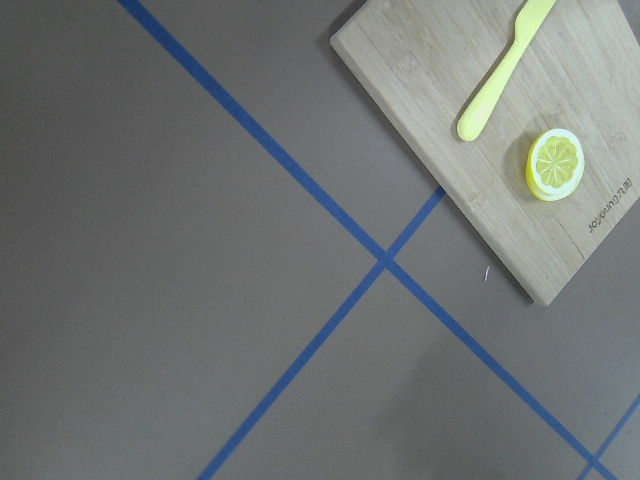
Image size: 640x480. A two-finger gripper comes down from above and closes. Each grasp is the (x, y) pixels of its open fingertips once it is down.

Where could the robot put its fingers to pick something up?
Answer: [[539, 210], [549, 117]]

